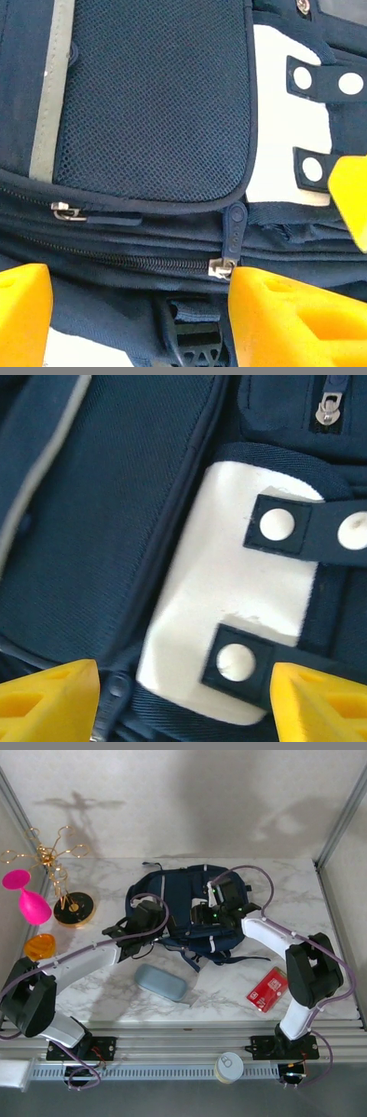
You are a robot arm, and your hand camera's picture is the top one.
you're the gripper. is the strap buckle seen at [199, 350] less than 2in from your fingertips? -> No
